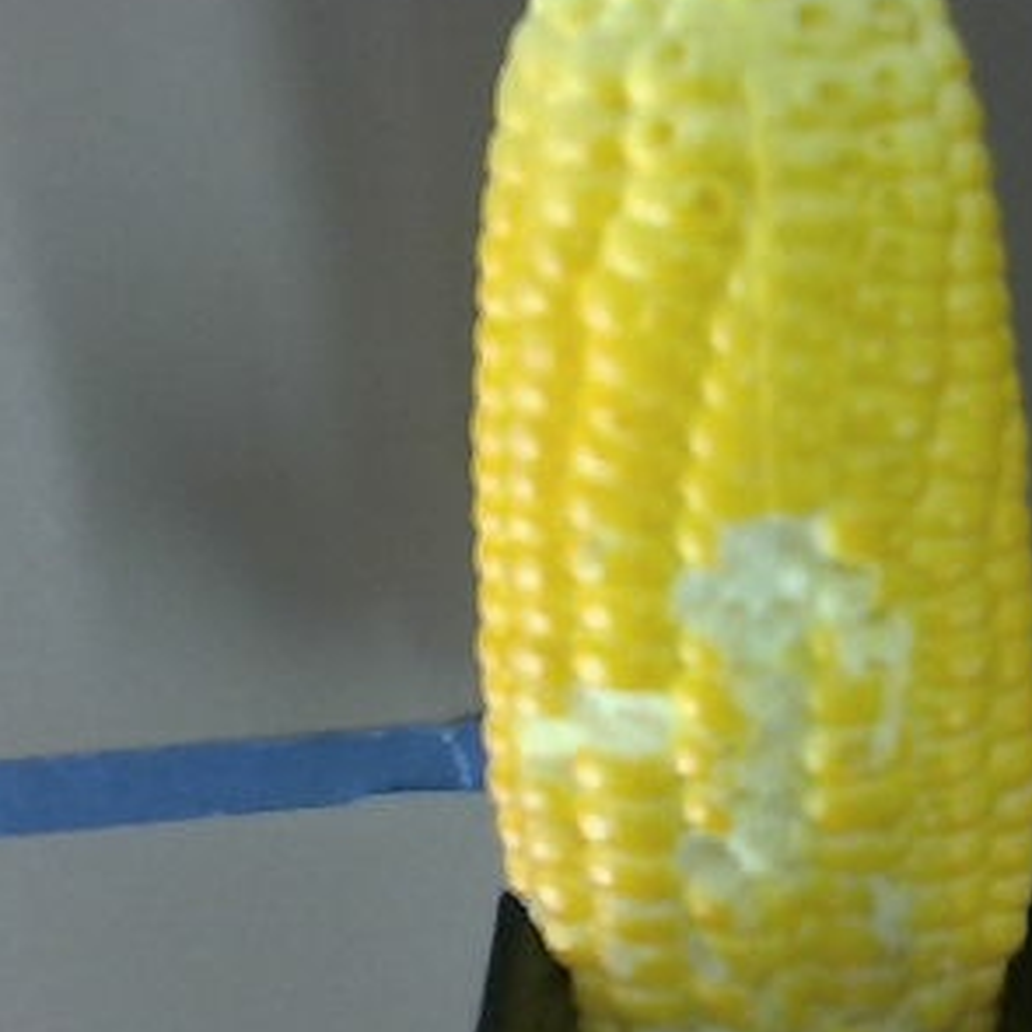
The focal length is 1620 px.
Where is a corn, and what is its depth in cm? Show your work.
Pixel: (760, 578)
Edges: (478, 412), (1017, 392)
Span in the image = √((1017 − 478)² + (412 − 392)²) = 539 px
True span ≈ 4.2 cm
Distance = focal length × true span / span in the image = 1620 × 4.2 / 539 = 12.6 cm
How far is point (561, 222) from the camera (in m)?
0.12
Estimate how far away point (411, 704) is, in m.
0.19
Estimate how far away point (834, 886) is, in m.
0.13
